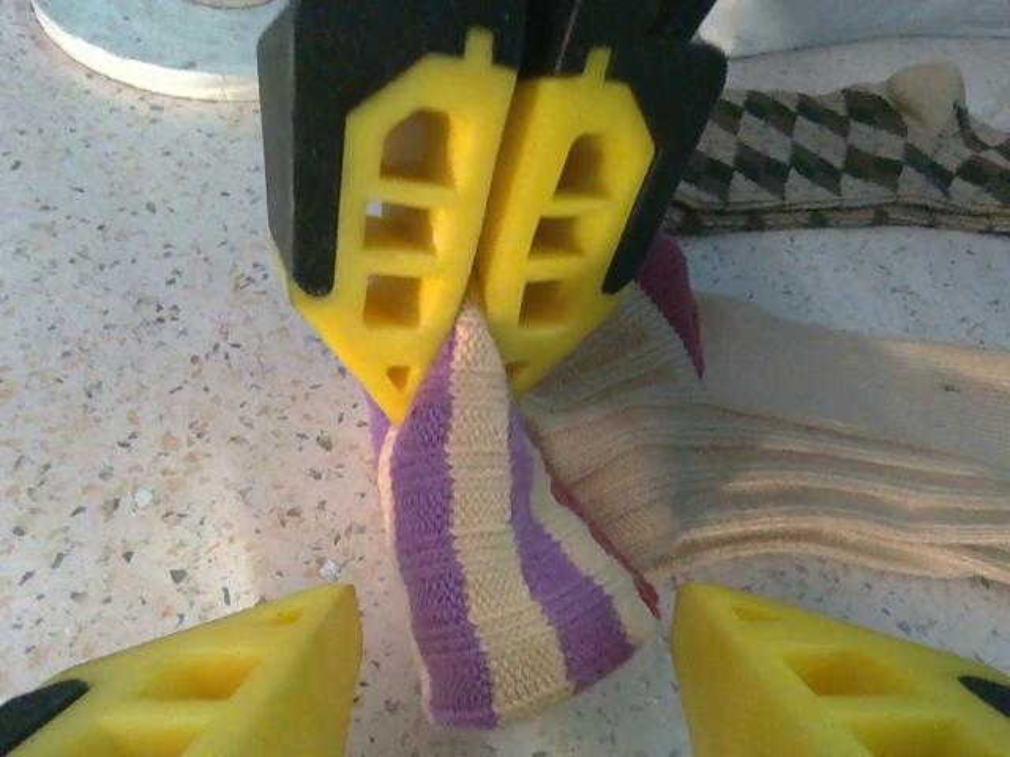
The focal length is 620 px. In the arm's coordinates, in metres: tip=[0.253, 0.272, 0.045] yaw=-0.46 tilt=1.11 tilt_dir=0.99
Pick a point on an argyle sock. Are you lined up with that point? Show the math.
Argyle sock: pixel (837, 150)
Where the gripper would land if it went straight down: (516, 614)
Gap right in the picture ≈ 0.143 m
Gap up in the picture ≈ 0.200 m
Picture right, in the arm's axes = (cos(yaw), sin(yaw)) = (cos(-0.46), sin(-0.46)) = (0.896, -0.444)
Picture up, in the arm's axes = (-sin(yaw), cos(yaw)) = (0.444, 0.896)
Move = gap right · picture right + gap up · picture up = 0.143 · (0.896, -0.444) + 0.200 · (0.444, 0.896) = (0.217, 0.116) m
New position = tip + move = (0.253, 0.272) + (0.217, 0.116) = (0.470, 0.388) m
Length of the move = √(0.217² + 0.116²) = 0.246 m
Lined up (within 0.02 m)? 0.246 ≥ 0.02, so no
